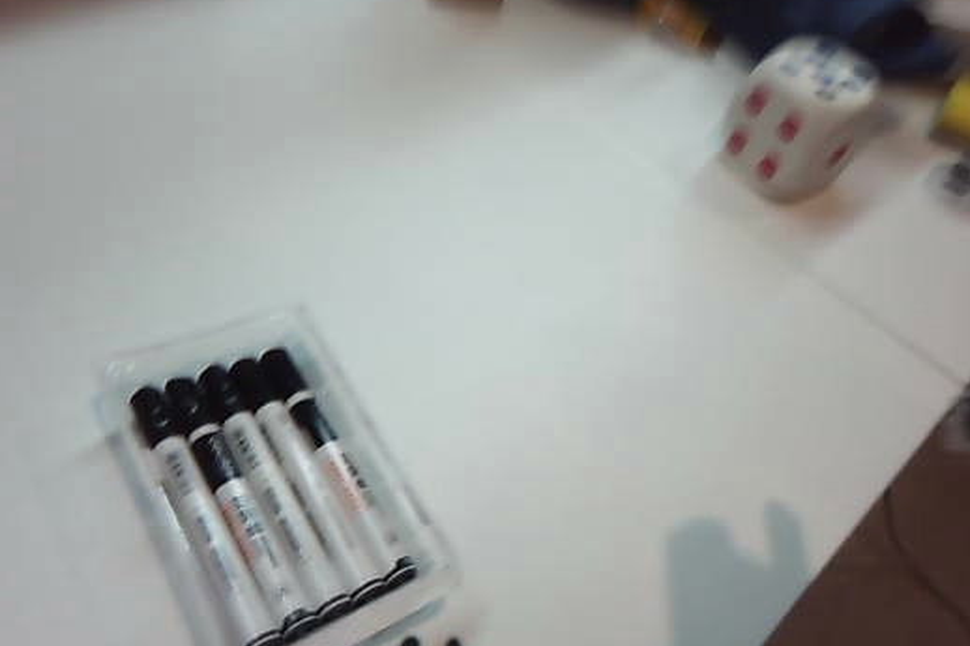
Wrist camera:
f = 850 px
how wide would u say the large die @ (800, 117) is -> Roughly 95 mm.
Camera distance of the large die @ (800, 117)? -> Roughly 614 mm.
